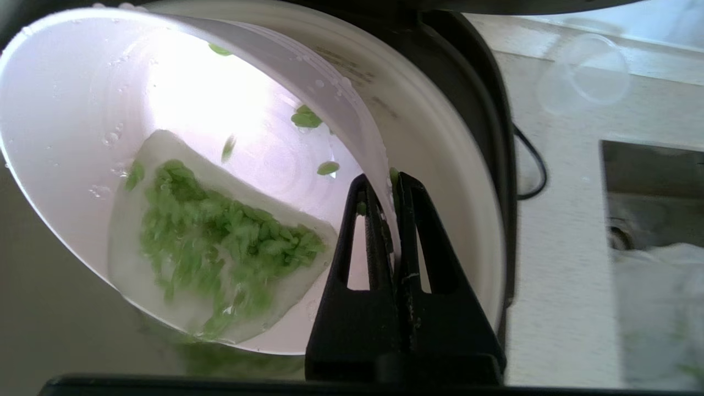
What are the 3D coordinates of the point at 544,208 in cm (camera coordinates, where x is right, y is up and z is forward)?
(21.2, -1.1, 39.2)

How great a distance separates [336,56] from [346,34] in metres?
0.014

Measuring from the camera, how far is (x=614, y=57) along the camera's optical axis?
1.393 ft

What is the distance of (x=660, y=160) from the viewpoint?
480 millimetres

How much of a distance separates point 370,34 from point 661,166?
527mm

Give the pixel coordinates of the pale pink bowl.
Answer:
(82,110)

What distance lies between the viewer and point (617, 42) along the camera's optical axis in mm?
407

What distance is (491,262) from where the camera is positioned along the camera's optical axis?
0.172m

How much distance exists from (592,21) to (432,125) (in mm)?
321

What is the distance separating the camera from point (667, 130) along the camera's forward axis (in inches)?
17.86

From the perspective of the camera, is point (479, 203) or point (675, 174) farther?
point (675, 174)

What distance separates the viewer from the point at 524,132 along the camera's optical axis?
40.8cm

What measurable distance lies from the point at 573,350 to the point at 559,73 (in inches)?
12.09

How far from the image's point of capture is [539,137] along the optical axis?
0.410 m

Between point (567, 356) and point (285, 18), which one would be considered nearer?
point (285, 18)

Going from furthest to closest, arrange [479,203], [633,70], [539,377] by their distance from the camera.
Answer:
[633,70] → [539,377] → [479,203]

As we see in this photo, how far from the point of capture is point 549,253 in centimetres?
38.2

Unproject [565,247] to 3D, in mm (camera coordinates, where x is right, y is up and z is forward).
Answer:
(232, -53, 387)
